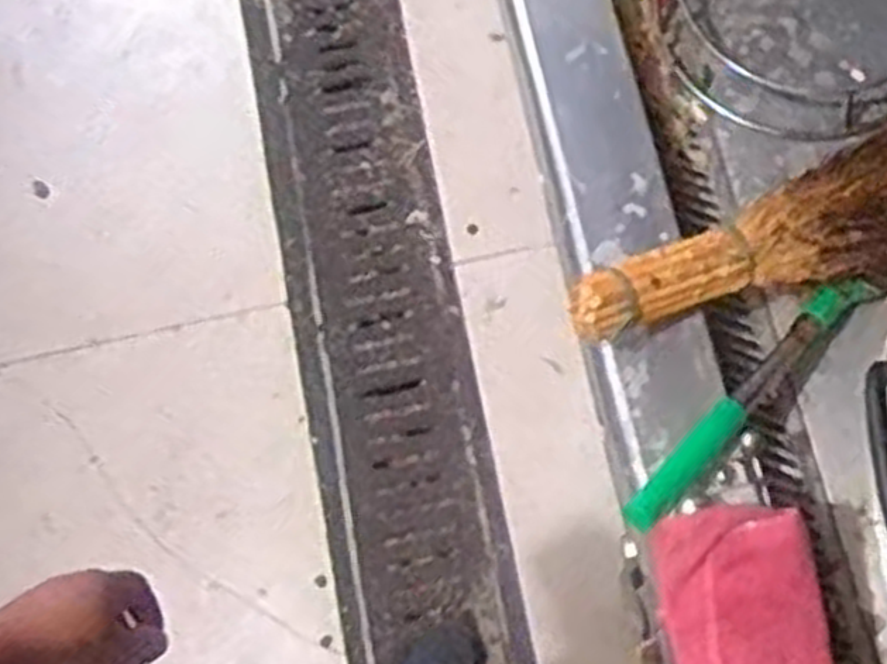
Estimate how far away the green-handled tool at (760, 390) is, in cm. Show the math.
Edges: (861, 279), (626, 525)
True span parallel to the image plane ≈ 23.6 cm
Span in pixels = √((861 − 626)² + (525 − 279)²) = 340 px
Focal length ≈ 1100 px
Distance = focal length × true span / span in pixels = 1100 × 23.6 / 340 = 76.4 cm
